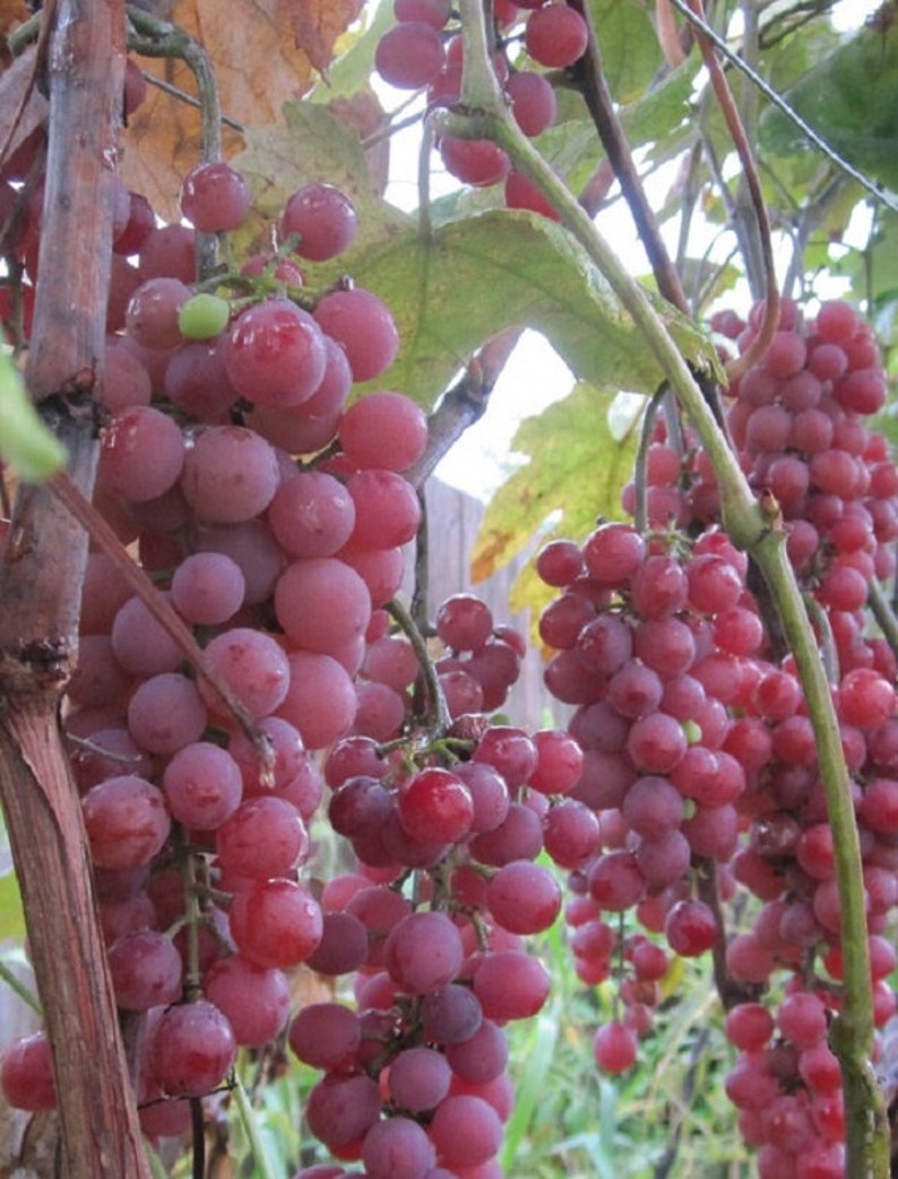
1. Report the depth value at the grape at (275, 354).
roughly 34 centimeters
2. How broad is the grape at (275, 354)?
roughly 2 centimeters
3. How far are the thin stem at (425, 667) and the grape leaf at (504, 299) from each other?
roughly 9 centimeters
